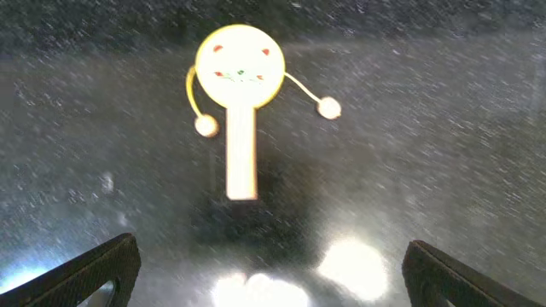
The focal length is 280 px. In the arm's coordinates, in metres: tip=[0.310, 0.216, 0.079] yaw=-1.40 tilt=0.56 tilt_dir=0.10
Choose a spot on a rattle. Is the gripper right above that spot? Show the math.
Rattle: pixel (237, 78)
Spot straight below the gripper: (267, 213)
Error right in the image ~ -0.020 m
Error up in the image ~ 0.080 m
Image right, in the arm's axes = (cos(yaw), sin(yaw)) = (cos(-1.40), sin(-1.40)) = (0.170, -0.985)
Image up, in the arm's axes = (-sin(yaw), cos(yaw)) = (0.985, 0.170)
Move = error right * image right + error up * image up = -0.020 * (0.170, -0.985) + 0.080 * (0.985, 0.170) = (0.075, 0.033) m
Goal = tip + move = (0.310, 0.216) + (0.075, 0.033) = (0.385, 0.249) m
Distance to move = sqrt(0.075**2 + 0.033**2) = 0.082 m
Lined up (within 0.02 m)? 0.082 >= 0.02, so no
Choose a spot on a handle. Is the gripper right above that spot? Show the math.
Handle: pixel (241, 162)
Spot straight below the gripper: (267, 213)
Error right in the image ~ -0.016 m
Error up in the image ~ 0.030 m
Image right, in the arm's axes = (cos(yaw), sin(yaw)) = (cos(-1.40), sin(-1.40)) = (0.170, -0.985)
Image up, in the arm's axes = (-sin(yaw), cos(yaw)) = (0.985, 0.170)
Move = error right * image right + error up * image up = -0.016 * (0.170, -0.985) + 0.030 * (0.985, 0.170) = (0.027, 0.021) m
Goal = tip + move = (0.310, 0.216) + (0.027, 0.021) = (0.337, 0.237) m
Distance to move = sqrt(0.027**2 + 0.021**2) = 0.034 m
Lined up (within 0.02 m)? 0.034 >= 0.02, so no
